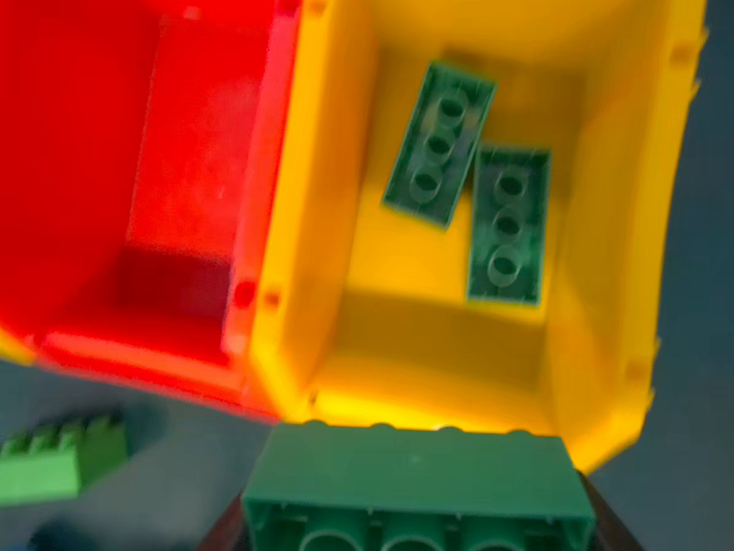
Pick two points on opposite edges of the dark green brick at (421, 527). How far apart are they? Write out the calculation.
True span ≈ 6.1 cm
Edge pixels: (246, 514), (589, 541)
Apparent span = √((589 − 246)² + (541 − 514)²) = 344 px
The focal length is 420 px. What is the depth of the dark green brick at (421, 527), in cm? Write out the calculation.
Depth = focal length × true span / apparent span = 420 × 6.1 / 344 = 7.4 cm
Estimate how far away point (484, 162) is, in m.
0.183
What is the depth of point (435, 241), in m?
0.202
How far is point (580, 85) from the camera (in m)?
0.192
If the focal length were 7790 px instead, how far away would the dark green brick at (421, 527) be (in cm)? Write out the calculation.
Depth = focal length × true span / apparent span = 7790 × 6.1 / 344 = 138.1 cm
